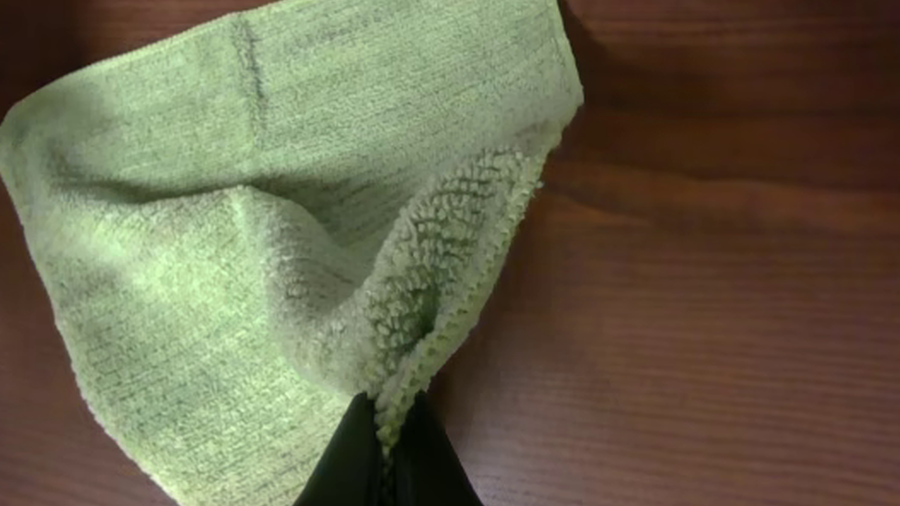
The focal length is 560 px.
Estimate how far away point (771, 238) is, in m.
0.214
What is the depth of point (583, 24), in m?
0.240
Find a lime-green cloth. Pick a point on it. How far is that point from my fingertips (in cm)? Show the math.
Where the fingertips would meet: pixel (384, 437), depth: about 9.5 cm
Lime-green cloth: pixel (272, 175), depth: about 26.4 cm
Forward = object depth - fingertip depth = 26.4 - 9.5 = 16.9 cm
Right of the fingertips: about -5.4 cm
Down from the fingertips: about -6.3 cm
Total distance = sqrt(forward^2 + right^2 + down^2) = sqrt(16.9^2 + (-5.4)^2 + (-6.3)^2) = 18.8 cm
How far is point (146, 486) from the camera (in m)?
0.265
